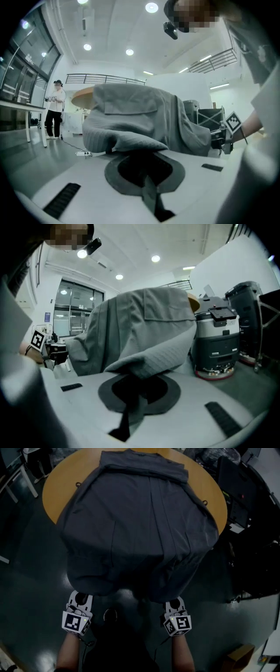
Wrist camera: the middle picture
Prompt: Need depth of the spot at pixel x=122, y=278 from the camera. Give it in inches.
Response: That's 173.1 in.

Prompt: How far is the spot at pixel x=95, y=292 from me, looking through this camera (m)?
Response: It's roughly 4.187 m from the lens.

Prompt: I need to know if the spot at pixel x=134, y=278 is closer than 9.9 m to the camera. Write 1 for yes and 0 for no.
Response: 1

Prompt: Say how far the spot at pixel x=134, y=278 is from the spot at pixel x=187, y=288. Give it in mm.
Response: 4263 mm or so.

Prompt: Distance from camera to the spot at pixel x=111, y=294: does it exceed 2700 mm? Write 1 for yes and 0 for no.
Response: 1

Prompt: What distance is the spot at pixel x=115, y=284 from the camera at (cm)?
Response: Approximately 481.4 cm.

